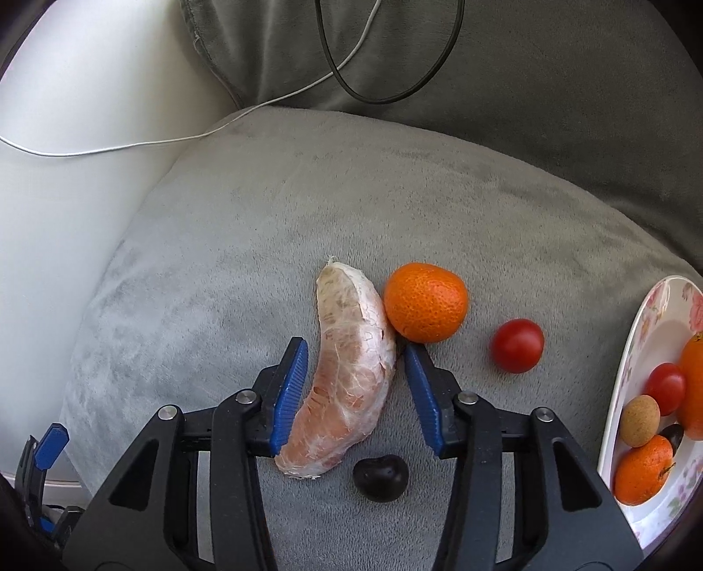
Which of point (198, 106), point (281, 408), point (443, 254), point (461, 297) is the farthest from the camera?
point (198, 106)

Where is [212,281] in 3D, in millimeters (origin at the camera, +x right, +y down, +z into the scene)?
(-89, 2, 157)

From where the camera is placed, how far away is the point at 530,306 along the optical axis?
0.117 metres

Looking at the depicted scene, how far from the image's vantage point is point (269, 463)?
109mm

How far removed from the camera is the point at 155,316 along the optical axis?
0.506ft

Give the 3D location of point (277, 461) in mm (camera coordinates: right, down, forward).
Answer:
(-35, 86, 102)

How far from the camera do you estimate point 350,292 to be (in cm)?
12.1

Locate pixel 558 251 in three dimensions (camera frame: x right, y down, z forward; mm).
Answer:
(120, -16, 125)

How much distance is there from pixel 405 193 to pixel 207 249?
137 mm

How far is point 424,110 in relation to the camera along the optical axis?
18.6 cm

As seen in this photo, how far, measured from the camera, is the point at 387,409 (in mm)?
113

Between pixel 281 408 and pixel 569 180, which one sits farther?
pixel 569 180

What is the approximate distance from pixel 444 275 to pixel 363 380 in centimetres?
5.4

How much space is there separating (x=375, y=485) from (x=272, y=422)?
55 millimetres

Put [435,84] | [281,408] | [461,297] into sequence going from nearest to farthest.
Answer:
1. [281,408]
2. [461,297]
3. [435,84]

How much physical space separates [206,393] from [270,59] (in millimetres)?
279

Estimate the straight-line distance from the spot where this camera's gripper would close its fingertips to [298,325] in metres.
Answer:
0.033

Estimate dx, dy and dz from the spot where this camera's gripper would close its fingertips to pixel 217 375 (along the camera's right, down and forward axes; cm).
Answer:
(-7.7, 1.8, 0.2)

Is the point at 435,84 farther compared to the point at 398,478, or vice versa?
the point at 435,84

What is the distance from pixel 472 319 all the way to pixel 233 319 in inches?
5.05

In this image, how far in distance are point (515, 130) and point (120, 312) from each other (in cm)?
34.8

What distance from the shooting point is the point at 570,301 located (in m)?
0.113

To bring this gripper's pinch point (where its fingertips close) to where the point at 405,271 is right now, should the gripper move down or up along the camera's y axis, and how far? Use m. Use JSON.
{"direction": "up", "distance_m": 0.039}

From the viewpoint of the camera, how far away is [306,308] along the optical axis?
14.0 centimetres

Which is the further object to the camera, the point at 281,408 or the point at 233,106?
the point at 233,106

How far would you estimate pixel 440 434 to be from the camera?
0.204 ft

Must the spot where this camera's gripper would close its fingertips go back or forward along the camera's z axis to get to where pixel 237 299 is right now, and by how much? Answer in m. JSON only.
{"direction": "forward", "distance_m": 0.019}
